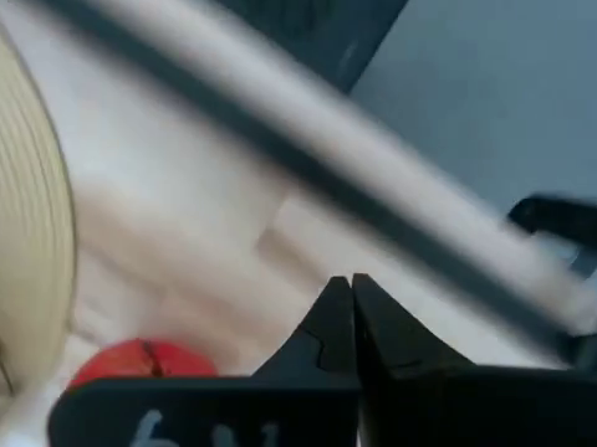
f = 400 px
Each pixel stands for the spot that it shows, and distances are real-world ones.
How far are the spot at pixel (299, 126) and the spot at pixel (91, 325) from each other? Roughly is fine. 0.16 metres
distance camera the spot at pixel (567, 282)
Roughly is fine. 0.23 metres
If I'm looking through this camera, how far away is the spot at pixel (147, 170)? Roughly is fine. 0.21 metres
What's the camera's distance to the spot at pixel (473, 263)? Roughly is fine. 0.22 metres
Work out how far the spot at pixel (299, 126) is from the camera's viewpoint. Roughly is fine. 0.20 metres
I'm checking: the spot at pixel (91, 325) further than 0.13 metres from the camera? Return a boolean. true
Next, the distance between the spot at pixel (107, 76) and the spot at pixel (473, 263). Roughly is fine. 0.22 metres
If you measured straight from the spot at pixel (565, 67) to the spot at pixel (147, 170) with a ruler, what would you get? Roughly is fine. 0.76 metres
